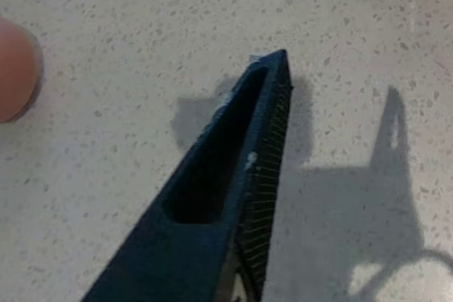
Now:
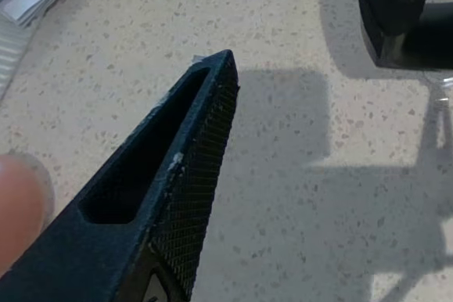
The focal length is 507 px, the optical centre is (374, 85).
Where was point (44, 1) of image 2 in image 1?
out of view
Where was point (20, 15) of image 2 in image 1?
out of view
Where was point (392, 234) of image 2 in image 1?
[335, 71]
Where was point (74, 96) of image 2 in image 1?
out of view
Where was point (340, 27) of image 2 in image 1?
out of view
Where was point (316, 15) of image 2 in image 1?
out of view
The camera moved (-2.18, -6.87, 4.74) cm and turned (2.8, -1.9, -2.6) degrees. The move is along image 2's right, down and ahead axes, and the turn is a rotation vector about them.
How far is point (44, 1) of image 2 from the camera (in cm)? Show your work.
In image 1: out of view, so can't triangulate
Depth by eye ≈ 28.5 cm
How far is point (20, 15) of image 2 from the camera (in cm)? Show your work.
In image 1: out of view, so can't triangulate
Depth by eye ≈ 28.0 cm
